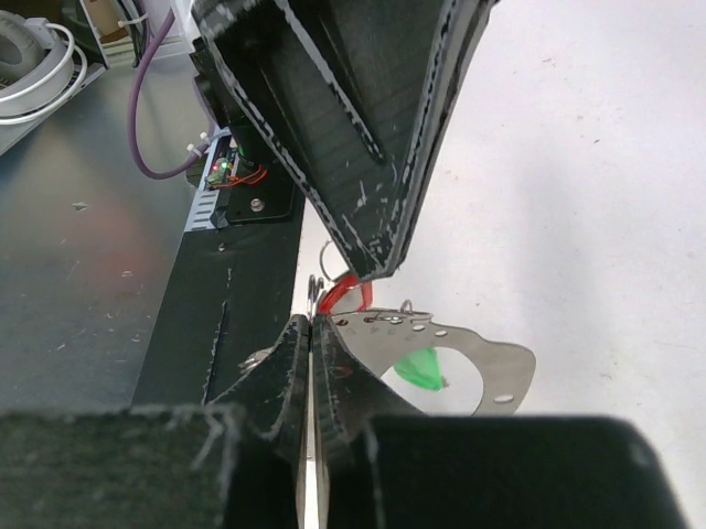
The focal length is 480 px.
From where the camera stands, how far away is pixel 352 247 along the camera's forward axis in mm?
134

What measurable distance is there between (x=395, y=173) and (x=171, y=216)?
0.425m

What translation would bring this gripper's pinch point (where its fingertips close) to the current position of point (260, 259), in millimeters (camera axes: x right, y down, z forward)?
(-73, -24, 288)

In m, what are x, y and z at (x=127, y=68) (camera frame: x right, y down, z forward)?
(-0.344, -0.298, 0.699)

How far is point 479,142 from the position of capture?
47.5 cm

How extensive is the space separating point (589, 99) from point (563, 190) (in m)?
0.125

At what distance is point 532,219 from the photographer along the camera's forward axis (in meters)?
0.411

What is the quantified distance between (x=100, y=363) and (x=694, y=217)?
0.500 metres

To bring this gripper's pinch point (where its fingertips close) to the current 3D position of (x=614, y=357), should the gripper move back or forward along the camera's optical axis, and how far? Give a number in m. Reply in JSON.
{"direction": "forward", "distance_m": 0.184}

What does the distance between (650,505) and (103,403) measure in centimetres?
42.6

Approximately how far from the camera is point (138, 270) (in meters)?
0.456

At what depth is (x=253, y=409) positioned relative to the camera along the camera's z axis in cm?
7.7

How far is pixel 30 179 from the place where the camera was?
0.582 m

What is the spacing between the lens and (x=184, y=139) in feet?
1.872

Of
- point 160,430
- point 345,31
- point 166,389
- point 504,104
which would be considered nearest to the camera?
point 160,430

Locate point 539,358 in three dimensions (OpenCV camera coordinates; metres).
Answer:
(0.129, 0.066, 0.341)

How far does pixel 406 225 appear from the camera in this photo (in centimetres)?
12.9

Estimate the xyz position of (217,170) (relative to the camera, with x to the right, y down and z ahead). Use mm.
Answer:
(-151, -105, 522)

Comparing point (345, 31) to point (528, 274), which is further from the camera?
point (528, 274)

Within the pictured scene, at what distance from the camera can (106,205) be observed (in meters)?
0.524

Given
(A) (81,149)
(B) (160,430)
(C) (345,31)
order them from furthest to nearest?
(A) (81,149) → (C) (345,31) → (B) (160,430)

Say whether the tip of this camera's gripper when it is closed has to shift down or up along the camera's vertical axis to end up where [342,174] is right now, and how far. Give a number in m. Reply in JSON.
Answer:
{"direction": "up", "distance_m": 0.043}

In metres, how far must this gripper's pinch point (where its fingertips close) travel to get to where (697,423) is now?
0.281

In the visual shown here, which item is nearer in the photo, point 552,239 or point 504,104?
point 552,239

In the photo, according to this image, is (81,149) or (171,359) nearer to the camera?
(171,359)

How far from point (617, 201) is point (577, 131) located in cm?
9.0

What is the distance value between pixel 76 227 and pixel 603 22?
632mm
